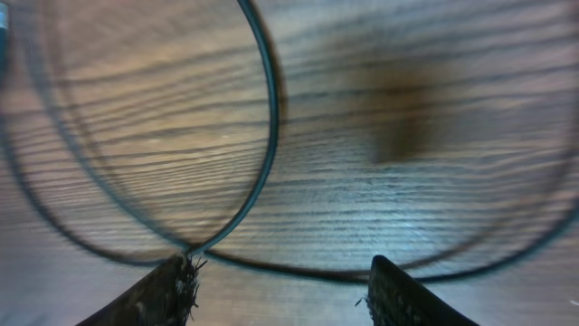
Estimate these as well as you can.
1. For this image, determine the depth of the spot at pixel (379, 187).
~12.7 centimeters.
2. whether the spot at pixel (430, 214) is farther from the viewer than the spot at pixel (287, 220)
No.
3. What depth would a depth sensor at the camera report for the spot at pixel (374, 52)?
~11.1 centimeters.
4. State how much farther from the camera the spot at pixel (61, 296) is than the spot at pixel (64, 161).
~4.8 centimeters.
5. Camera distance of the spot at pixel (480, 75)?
~10.4 centimeters.
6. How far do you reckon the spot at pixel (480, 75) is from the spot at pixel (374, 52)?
~3.8 centimeters.
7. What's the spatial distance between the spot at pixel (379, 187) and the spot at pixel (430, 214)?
~2.4 centimeters.
